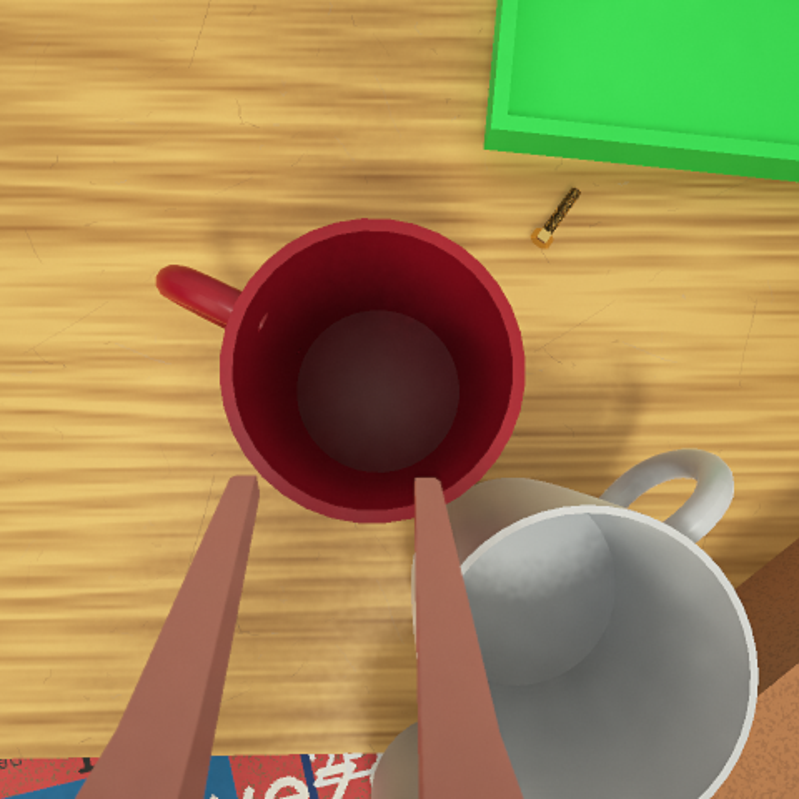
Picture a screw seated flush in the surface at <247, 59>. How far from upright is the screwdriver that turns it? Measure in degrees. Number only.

0

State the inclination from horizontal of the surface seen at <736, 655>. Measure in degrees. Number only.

90

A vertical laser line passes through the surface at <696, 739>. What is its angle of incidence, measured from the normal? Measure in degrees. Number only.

90

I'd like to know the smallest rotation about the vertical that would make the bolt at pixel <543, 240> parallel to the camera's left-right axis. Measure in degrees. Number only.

54

